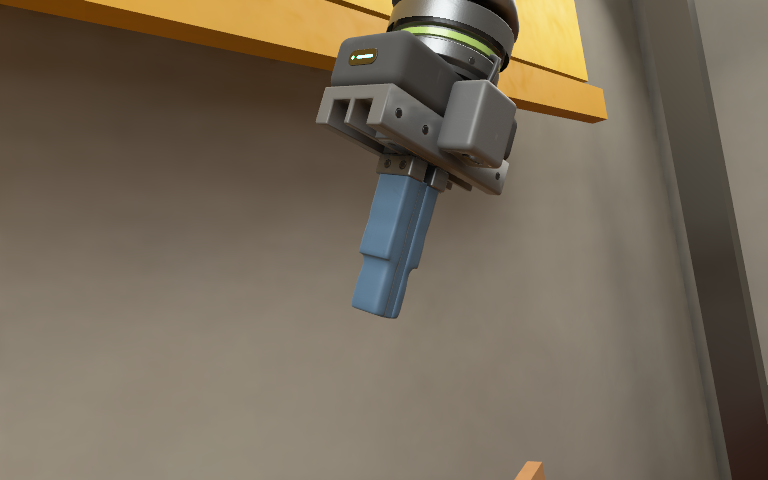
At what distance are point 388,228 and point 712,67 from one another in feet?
5.080

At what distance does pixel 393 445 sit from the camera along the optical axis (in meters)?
0.686

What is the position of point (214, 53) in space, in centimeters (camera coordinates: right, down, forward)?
(-17.9, -19.7, 58.7)

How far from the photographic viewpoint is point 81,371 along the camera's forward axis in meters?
0.453

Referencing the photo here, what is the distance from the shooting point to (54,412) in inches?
17.15

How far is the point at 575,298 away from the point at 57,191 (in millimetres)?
912

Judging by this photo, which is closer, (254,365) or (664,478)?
(254,365)

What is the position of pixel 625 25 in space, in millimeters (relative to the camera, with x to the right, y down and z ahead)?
(670, -595, 1538)

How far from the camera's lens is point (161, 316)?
0.506 m

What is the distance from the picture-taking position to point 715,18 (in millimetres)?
1469

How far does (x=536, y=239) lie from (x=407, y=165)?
0.774 m

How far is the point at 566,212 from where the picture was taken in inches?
43.84

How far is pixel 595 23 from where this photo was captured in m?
1.380

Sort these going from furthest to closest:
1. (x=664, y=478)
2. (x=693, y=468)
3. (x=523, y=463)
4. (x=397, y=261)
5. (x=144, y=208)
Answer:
(x=693, y=468)
(x=664, y=478)
(x=523, y=463)
(x=144, y=208)
(x=397, y=261)

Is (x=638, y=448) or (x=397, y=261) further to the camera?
(x=638, y=448)

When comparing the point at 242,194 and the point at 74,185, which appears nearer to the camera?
the point at 74,185

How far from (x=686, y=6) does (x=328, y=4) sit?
972 mm

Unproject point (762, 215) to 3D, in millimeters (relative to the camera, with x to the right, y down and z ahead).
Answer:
(972, -63, 1425)

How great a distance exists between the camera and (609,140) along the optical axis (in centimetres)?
133.1

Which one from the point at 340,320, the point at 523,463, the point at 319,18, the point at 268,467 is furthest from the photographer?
the point at 523,463

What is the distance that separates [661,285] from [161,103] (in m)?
1.319

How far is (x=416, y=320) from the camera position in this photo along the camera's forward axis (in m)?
0.750

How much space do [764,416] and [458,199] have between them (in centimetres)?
78.2
